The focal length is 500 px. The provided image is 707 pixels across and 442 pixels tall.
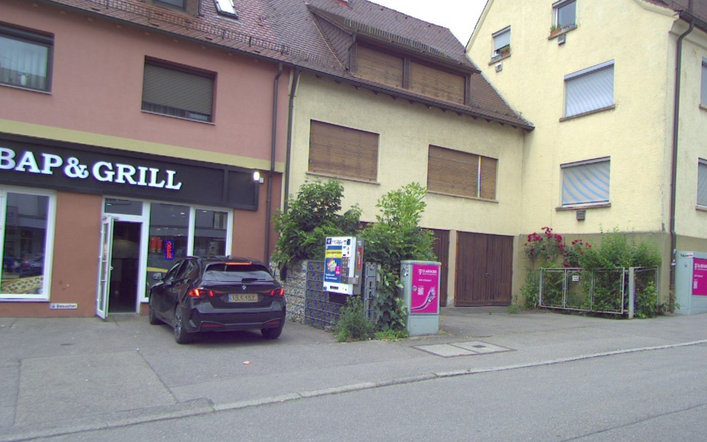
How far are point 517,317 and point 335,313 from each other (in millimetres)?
5435

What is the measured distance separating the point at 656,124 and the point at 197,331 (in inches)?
529

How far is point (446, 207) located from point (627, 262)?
5477 millimetres

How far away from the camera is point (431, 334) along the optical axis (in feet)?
30.4

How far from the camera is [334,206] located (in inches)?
480

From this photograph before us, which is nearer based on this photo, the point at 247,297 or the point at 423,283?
the point at 247,297

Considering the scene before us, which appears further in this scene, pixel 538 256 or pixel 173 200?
pixel 538 256

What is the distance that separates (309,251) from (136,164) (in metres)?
4.52

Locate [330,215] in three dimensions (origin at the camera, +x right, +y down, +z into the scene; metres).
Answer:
(-0.56, -0.11, 12.04)

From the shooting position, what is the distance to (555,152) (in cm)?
1724

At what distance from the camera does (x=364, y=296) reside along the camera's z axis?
923 centimetres

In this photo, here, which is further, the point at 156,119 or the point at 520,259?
the point at 520,259

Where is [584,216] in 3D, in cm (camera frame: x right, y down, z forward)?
(733, -13, 1613)

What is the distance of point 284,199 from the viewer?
13.5 meters

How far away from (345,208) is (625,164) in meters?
8.40

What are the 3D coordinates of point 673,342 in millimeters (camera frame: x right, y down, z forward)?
(6135, 2232, 9665)

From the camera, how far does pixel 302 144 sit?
551 inches

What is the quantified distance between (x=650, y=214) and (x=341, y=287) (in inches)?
400

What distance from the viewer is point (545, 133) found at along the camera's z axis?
17.7 metres

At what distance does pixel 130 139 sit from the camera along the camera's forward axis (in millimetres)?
11513

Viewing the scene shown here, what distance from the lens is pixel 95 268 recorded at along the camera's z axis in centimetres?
1122

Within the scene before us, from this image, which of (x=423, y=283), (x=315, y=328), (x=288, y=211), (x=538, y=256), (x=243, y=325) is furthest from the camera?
(x=538, y=256)

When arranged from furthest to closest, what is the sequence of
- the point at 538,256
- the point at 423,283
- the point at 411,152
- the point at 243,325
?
the point at 538,256 > the point at 411,152 > the point at 423,283 > the point at 243,325
